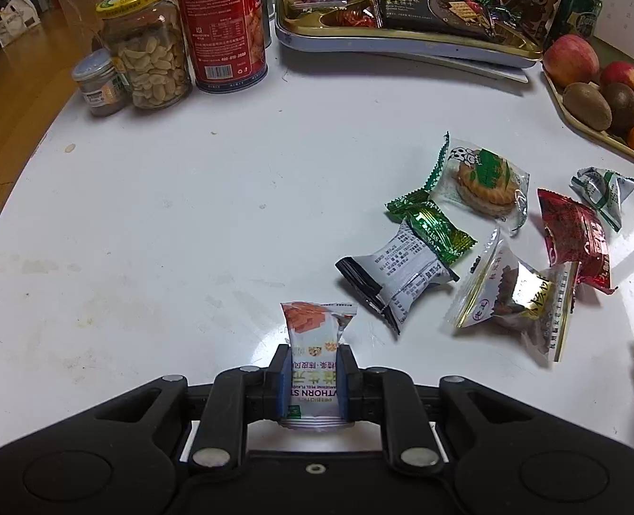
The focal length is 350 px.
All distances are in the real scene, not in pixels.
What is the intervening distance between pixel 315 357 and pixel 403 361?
70 mm

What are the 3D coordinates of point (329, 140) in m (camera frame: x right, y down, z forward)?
(0.010, -0.093, 0.271)

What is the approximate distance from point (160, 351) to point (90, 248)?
103 millimetres

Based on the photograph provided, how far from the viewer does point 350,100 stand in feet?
0.979

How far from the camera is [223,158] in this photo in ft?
0.856

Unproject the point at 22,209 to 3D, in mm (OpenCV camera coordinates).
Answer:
(-276, -49, 244)

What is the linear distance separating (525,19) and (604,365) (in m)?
0.436

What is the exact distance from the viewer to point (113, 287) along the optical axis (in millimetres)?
208

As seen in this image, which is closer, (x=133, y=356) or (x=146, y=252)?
(x=133, y=356)

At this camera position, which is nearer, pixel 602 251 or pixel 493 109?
pixel 602 251

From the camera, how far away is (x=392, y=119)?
0.287 metres

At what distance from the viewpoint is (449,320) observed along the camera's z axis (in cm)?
19.9

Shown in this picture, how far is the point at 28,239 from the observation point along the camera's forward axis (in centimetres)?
22.7

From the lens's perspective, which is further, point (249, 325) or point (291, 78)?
point (291, 78)

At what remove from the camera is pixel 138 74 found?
25.3cm

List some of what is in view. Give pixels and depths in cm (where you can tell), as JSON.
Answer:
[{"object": "gold tray", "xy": [408, 40], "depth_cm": 28.4}, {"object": "green candy", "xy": [432, 227], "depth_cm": 21.4}, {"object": "peanut jar", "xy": [148, 52], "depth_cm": 23.8}, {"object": "small jar", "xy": [98, 85], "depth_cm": 26.6}, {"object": "clear nut packet", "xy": [517, 303]}, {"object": "green biscuit packet", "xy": [484, 184], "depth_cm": 22.3}]

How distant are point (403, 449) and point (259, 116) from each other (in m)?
0.285

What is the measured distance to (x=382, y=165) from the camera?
0.258 meters
